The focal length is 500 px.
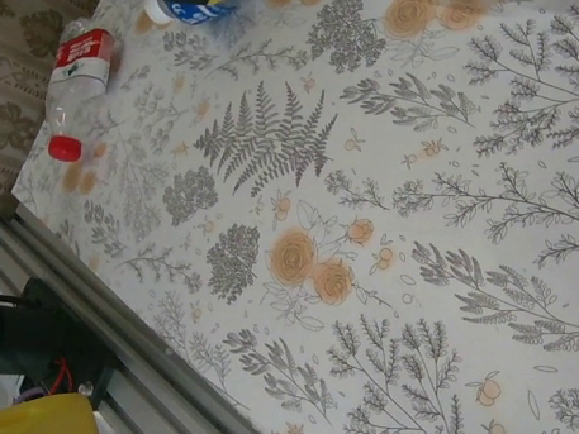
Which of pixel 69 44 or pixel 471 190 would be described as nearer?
pixel 471 190

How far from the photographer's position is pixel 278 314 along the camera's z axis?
350mm

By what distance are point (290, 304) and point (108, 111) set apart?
1.205ft

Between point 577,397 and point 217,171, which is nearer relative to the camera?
point 577,397

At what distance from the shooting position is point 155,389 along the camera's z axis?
0.41 meters

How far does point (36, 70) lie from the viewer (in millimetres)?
727

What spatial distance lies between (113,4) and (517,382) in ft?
2.13

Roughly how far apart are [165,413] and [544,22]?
1.266ft

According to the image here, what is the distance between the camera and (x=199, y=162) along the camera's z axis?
1.492 feet

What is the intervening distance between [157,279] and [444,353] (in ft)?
0.89

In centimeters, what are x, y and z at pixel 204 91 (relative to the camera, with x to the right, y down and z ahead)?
(-7.9, -11.9, 47.9)

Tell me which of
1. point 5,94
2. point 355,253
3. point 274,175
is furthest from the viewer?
point 5,94

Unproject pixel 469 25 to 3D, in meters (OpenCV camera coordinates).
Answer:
(0.117, -0.125, 0.314)

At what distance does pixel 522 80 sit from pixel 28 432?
0.29 metres

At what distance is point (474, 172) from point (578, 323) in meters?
0.10

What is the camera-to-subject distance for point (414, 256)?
29.5 cm

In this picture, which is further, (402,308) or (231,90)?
(231,90)

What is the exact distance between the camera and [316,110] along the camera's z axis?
38.0 cm

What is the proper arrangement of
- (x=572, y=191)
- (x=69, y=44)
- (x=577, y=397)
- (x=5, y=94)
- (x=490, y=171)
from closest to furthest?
(x=577, y=397), (x=572, y=191), (x=490, y=171), (x=69, y=44), (x=5, y=94)

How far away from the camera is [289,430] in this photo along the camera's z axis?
0.32m

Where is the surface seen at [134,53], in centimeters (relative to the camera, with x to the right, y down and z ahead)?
(-17.6, -18.7, 58.7)

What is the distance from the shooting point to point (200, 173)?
0.45m

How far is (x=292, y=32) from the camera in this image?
0.42m
